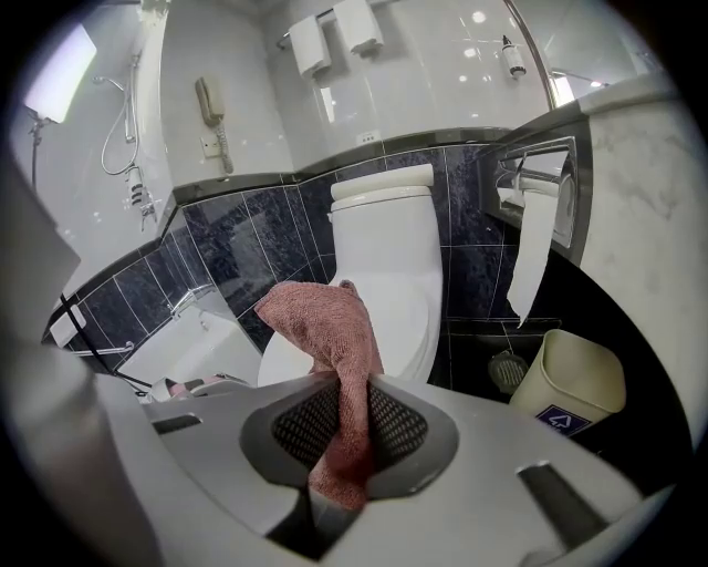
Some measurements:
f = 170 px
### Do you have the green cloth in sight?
no

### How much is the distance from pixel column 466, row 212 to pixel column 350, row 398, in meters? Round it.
0.74

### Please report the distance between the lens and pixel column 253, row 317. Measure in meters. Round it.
0.57

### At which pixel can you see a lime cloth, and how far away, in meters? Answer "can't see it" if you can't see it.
can't see it

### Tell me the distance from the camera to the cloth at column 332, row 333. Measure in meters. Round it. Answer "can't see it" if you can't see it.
0.10

